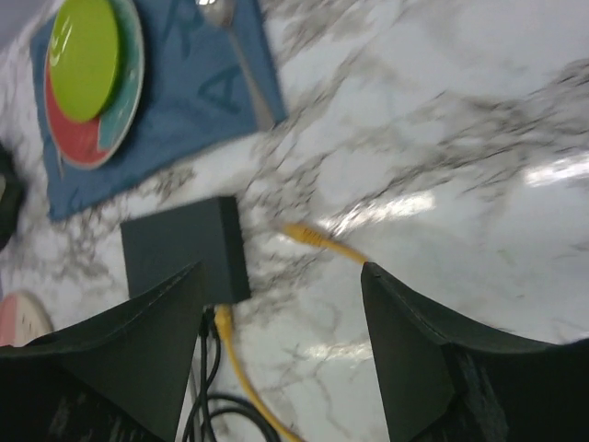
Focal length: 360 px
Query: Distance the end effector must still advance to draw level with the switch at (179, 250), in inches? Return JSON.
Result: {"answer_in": 5.0}
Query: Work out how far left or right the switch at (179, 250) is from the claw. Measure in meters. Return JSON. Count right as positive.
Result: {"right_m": -0.108}
